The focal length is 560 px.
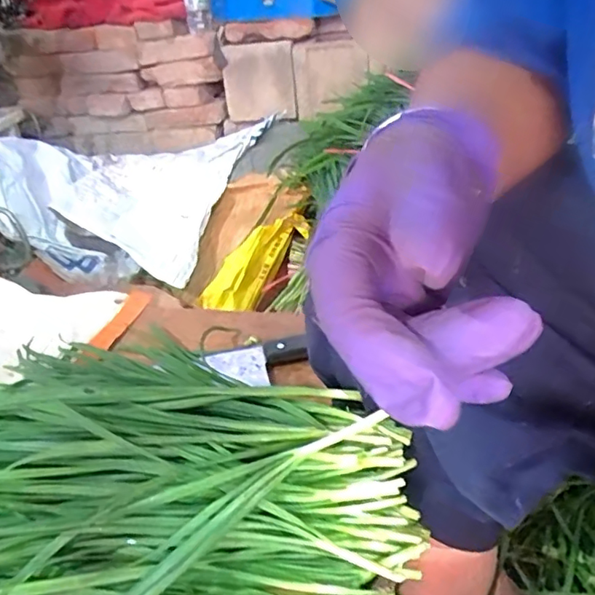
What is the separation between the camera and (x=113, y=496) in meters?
0.388

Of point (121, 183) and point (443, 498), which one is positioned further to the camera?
point (121, 183)

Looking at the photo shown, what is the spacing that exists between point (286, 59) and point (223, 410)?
50.23 inches

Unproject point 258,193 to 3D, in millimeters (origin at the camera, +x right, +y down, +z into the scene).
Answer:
(-92, -244, 1322)

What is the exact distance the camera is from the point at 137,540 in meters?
0.368

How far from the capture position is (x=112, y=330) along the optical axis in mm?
645

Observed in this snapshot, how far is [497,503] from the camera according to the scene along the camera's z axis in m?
0.362

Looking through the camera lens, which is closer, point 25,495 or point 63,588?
point 63,588

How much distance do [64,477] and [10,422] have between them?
10.7 cm

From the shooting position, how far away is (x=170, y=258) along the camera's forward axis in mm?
1170

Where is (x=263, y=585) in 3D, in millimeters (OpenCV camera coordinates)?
(-22, 188, 364)

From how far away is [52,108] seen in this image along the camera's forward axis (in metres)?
1.731

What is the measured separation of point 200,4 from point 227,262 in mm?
946

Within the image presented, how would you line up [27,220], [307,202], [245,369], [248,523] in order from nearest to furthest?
[248,523] < [245,369] < [307,202] < [27,220]

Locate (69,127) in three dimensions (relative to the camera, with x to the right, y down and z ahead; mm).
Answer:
(-703, -525, 1746)

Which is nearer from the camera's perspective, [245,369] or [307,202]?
[245,369]

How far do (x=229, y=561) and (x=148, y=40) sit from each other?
1.532 meters

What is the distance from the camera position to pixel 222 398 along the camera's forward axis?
43.6 cm

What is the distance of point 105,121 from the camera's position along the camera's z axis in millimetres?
1724

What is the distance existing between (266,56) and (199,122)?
268mm

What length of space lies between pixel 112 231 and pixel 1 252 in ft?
0.910

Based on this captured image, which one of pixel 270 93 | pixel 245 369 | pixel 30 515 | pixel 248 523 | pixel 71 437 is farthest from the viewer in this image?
pixel 270 93

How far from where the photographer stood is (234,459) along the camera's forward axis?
0.374 meters
